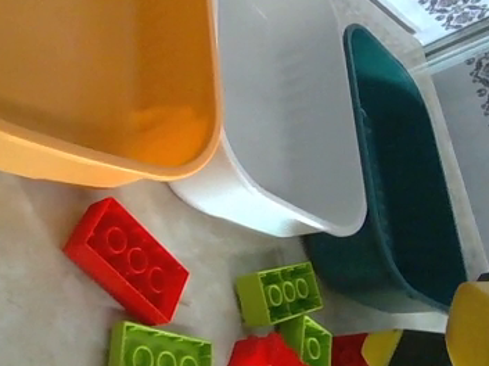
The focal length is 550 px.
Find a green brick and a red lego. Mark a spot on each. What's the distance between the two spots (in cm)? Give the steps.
Green brick: at (155, 363), depth ≈ 27.3 cm
Red lego: at (108, 243), depth ≈ 27.8 cm
Gap in the image plane ≈ 6.4 cm
Depth gap = 27.8 − 27.3 = 0.5 cm
Total distance = √(gap in the image plane² + depth gap²) = √(6.4² + 0.5²) = 6.4 cm
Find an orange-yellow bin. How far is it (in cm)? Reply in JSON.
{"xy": [53, 47], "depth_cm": 31.3}
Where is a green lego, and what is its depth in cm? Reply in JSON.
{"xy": [302, 333], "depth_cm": 34.4}
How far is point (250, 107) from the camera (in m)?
0.44
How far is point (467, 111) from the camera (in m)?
0.86
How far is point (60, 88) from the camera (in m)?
0.31
